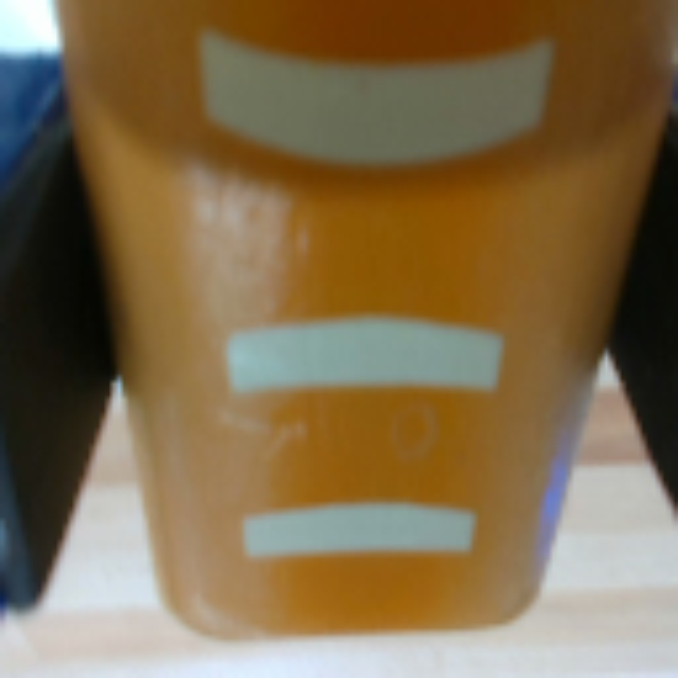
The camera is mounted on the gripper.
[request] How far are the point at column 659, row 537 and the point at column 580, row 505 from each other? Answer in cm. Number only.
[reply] 4.3
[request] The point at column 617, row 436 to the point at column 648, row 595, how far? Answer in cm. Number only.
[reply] 10.2
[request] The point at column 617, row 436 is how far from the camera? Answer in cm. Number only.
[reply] 26.6
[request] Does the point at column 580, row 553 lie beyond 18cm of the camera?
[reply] Yes.
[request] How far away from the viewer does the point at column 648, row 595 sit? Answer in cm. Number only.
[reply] 33.1
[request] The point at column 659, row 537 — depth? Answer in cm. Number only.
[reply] 30.0
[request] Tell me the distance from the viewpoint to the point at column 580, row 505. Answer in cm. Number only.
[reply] 29.0
